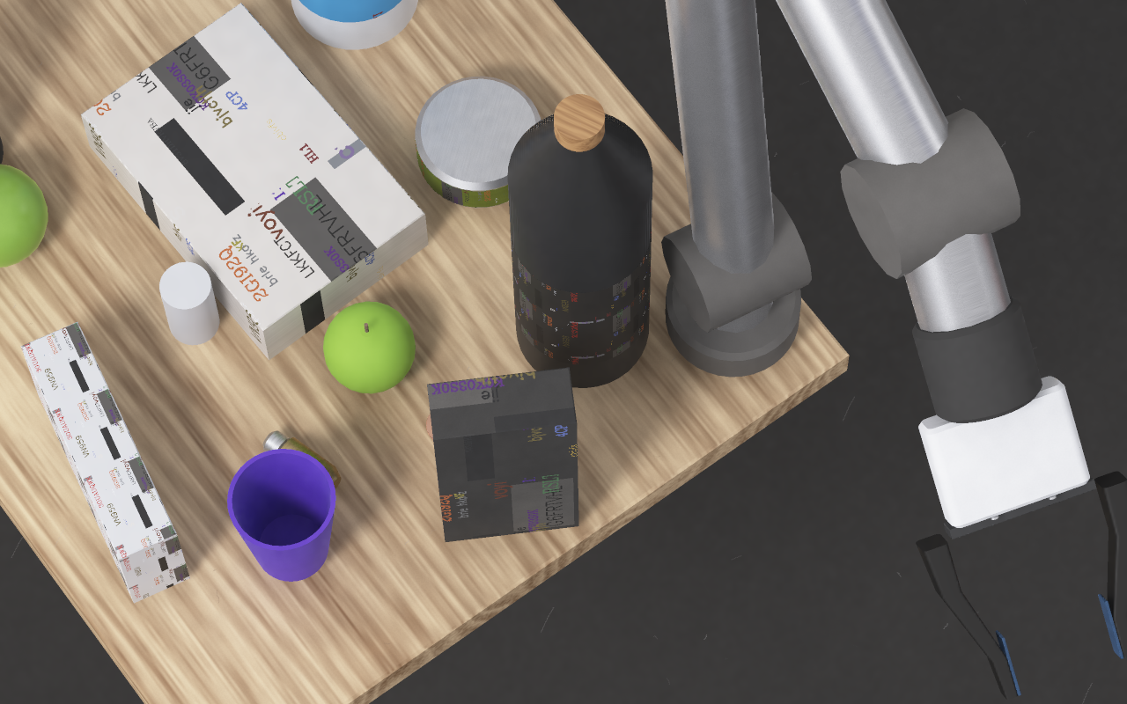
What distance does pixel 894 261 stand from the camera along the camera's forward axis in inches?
81.13

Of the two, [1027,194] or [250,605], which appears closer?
[250,605]

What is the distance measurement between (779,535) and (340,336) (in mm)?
933

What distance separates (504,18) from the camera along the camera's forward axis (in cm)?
263.9

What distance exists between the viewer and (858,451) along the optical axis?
3379mm

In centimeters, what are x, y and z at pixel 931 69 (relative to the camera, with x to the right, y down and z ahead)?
(33.5, -25.8, 352.4)

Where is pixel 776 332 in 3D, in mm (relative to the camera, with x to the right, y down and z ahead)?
(138, -13, 2509)

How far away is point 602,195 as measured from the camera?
2.301 metres

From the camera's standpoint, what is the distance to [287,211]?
2.529 metres

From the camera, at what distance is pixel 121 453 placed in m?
2.428

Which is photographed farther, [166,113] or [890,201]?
[166,113]

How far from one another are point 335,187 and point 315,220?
0.027 m

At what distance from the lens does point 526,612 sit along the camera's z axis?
3.324m

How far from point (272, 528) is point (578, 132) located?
1.278 feet

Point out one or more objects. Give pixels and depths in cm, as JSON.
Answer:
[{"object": "can", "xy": [472, 139], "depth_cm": 256.5}, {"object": "box", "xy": [505, 453], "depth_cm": 236.1}]

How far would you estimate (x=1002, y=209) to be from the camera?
2.057m

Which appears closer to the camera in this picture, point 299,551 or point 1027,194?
point 299,551

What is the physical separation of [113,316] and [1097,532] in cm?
111.2
